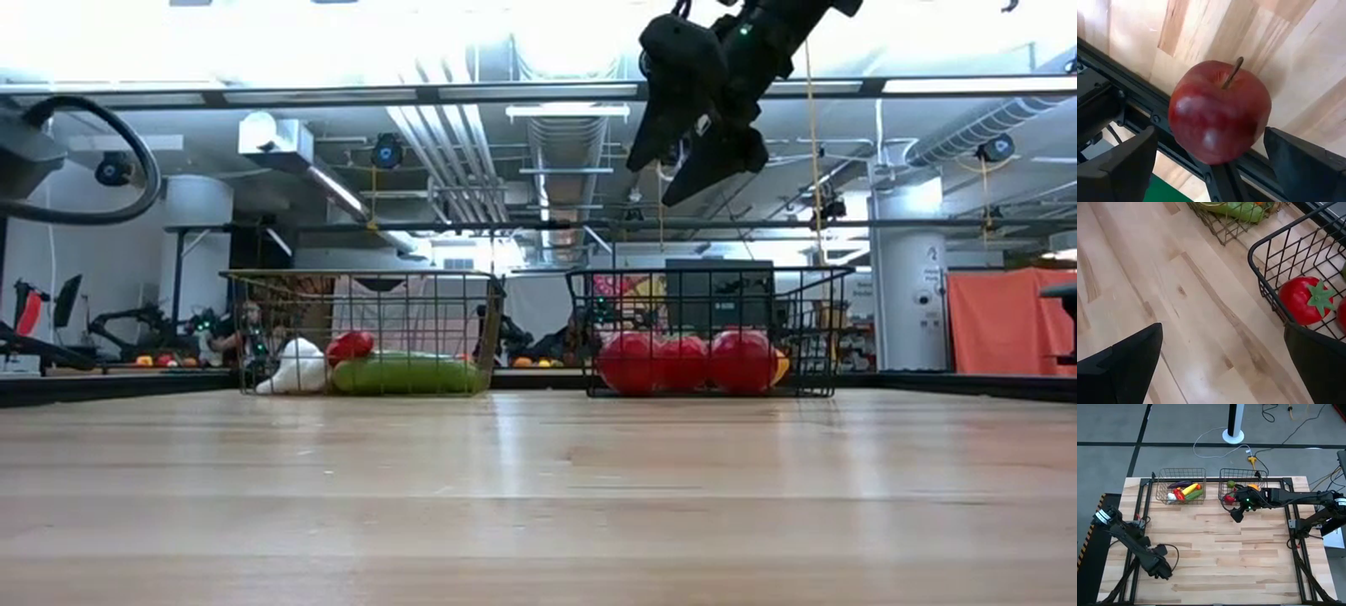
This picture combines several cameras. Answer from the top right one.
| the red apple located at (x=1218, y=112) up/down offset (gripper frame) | Up 1.4 cm. |
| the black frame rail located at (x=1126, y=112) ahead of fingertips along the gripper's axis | 9.7 cm. |
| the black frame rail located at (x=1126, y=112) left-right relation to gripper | Left. |
